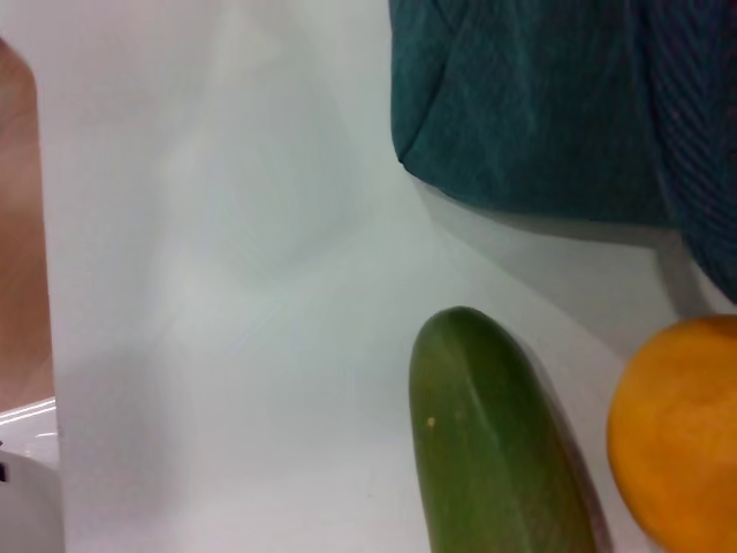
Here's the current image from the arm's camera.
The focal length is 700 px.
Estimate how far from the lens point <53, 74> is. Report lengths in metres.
Roughly 0.309 metres.
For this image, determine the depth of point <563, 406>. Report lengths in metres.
Roughly 0.234 metres.
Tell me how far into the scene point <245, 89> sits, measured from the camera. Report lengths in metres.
Roughly 0.296 metres.
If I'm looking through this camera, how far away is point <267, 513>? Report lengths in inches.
Roughly 9.1 inches.
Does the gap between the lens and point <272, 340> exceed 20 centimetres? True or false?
True.
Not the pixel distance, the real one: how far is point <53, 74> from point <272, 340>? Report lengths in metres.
Roughly 0.163 metres.
